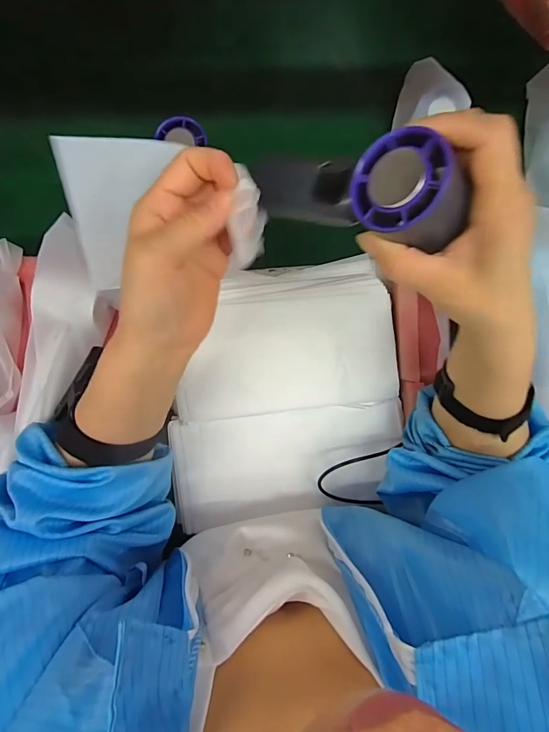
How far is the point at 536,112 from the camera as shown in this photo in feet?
1.452

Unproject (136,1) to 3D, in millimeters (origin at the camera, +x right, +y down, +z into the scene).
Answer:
(-199, -526, 556)

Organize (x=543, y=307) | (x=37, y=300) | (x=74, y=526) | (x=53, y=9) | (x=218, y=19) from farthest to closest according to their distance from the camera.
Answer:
1. (x=218, y=19)
2. (x=53, y=9)
3. (x=543, y=307)
4. (x=37, y=300)
5. (x=74, y=526)

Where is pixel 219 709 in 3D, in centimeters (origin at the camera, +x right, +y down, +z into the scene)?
(-3.0, 18.3, 20.6)

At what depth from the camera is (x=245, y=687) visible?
0.219 m

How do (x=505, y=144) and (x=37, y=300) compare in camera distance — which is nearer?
(x=505, y=144)

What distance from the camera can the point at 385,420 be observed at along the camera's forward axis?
1.382 ft

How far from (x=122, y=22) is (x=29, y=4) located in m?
0.119

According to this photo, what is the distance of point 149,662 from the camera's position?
193 mm

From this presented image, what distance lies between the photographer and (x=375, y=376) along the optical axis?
15.85 inches

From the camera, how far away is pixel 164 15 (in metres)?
0.576

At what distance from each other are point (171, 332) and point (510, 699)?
9.65 inches

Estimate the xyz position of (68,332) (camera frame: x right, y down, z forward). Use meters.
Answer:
(-0.183, -0.030, 0.342)

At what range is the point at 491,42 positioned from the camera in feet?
1.868

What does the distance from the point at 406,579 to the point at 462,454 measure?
0.420ft

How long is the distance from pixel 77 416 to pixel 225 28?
25.39 inches

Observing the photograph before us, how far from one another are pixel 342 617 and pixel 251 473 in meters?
0.195

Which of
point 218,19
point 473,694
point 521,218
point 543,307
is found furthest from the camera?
point 218,19

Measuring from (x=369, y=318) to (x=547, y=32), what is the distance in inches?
16.14

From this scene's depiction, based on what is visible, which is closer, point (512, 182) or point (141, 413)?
point (512, 182)

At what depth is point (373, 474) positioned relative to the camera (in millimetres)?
428

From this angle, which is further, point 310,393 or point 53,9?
point 53,9

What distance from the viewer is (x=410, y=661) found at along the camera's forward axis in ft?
0.620
